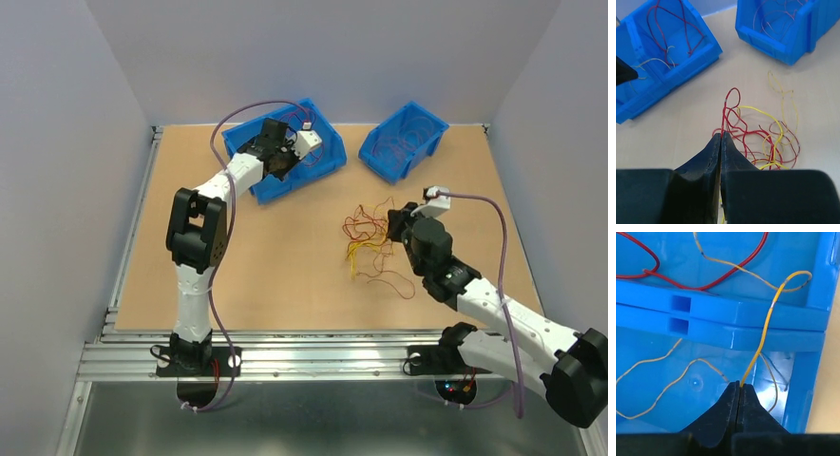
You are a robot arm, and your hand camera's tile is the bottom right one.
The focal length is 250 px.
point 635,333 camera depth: 26.8 cm
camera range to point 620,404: 28.9 cm
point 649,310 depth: 12.6 cm
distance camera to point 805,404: 15.9 cm
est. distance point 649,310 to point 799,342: 7.8 cm
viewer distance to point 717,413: 9.4 cm
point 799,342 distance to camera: 13.1 cm
